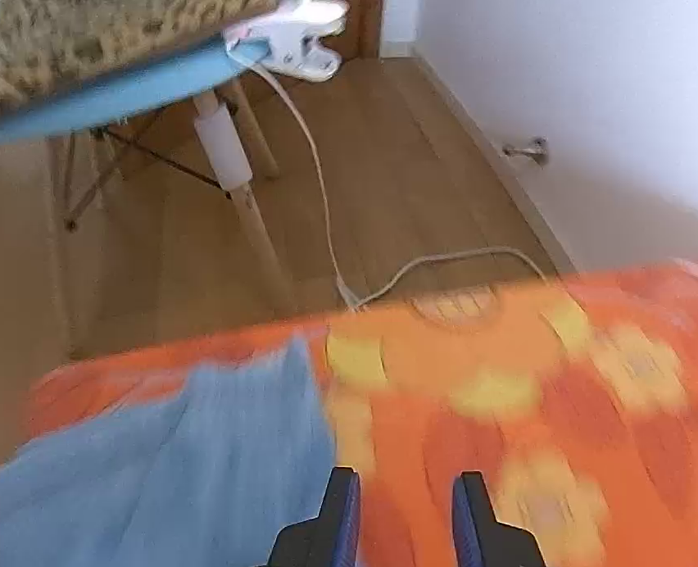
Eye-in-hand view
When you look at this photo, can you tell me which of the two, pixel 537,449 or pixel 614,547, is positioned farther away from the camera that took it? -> pixel 537,449
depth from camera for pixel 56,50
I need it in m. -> 0.377
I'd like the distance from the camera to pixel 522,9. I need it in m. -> 0.770
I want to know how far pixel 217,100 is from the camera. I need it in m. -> 0.551
